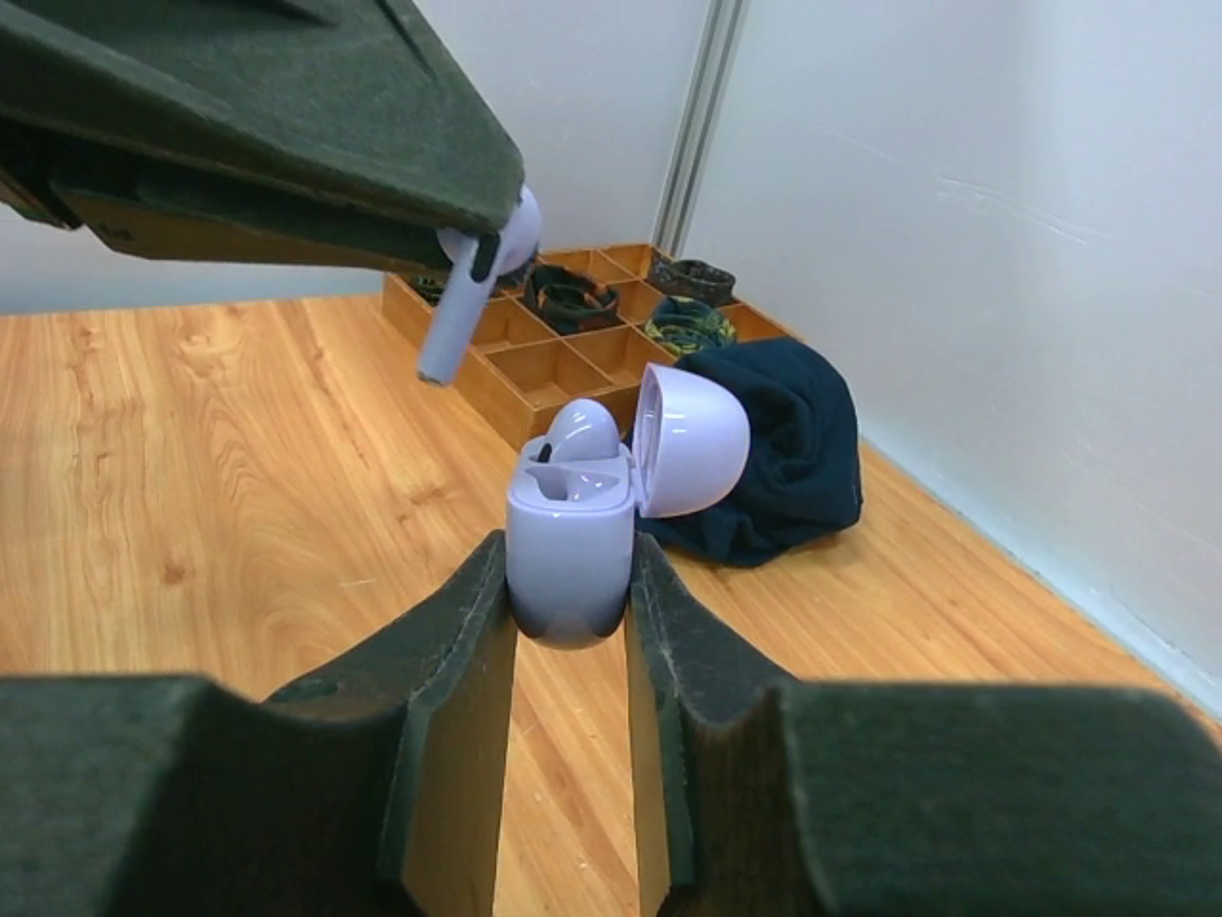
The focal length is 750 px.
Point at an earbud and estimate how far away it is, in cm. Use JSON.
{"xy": [583, 434], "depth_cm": 13.3}
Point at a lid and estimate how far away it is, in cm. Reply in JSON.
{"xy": [694, 430], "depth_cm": 11.2}
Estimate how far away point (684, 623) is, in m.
0.10
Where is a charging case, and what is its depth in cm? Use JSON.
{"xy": [569, 524], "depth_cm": 10.8}
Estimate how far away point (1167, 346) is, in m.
0.53
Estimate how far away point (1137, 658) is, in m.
0.55
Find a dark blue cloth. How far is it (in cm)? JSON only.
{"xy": [795, 495], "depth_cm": 51.8}
